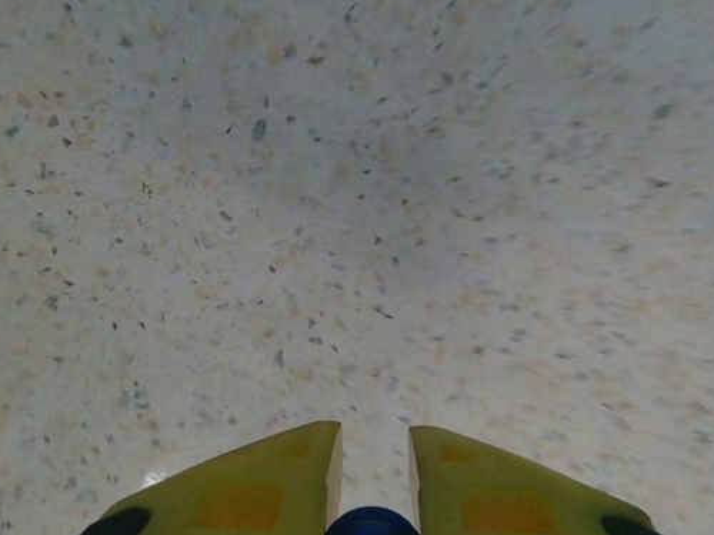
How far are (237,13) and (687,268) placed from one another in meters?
0.125

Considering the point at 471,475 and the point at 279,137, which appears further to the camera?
the point at 279,137

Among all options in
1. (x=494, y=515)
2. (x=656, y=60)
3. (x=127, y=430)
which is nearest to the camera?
(x=494, y=515)

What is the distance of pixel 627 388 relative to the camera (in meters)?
0.139

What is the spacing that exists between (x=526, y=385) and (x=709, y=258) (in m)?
0.054

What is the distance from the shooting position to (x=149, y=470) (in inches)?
5.89

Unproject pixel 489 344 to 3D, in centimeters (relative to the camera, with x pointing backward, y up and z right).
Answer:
(-13.9, -1.9, 3.3)

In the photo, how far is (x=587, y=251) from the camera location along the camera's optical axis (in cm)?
13.4

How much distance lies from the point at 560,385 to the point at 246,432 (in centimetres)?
8.1

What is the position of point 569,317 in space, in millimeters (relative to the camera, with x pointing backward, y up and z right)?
(-137, -12, 52)

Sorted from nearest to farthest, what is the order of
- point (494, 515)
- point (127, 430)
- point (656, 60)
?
point (494, 515)
point (656, 60)
point (127, 430)

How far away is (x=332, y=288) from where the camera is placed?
0.139 m

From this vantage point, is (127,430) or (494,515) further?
(127,430)

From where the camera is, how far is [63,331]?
0.474 feet

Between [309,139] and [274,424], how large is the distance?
7.3 cm

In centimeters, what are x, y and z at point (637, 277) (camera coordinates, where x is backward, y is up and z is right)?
(-13.4, -0.2, 6.9)

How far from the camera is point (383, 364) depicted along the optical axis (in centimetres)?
14.1

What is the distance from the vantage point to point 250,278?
0.458 feet

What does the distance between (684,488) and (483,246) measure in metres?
0.082

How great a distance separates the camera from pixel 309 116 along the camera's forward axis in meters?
0.132

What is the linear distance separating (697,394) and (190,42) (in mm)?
152

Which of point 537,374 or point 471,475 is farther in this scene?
point 537,374

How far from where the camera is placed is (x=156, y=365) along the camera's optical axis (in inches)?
5.69
